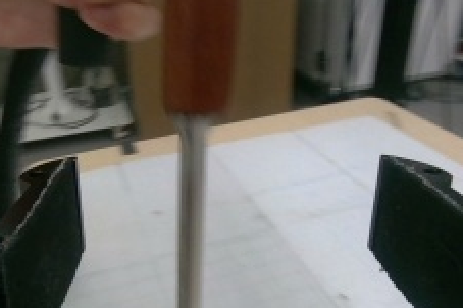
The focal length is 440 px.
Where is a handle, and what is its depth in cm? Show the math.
Location: (84, 43)
Endpoints: (60, 37), (107, 37)
Span in the image = 107 - 60 = 47 px
Physical span ≈ 2.1 cm
Depth = focal length × physical span / span in the image = 440 × 2.1 / 47 = 19.7 cm
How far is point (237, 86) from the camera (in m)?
2.02
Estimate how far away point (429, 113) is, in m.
2.19
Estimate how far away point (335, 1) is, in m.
2.04
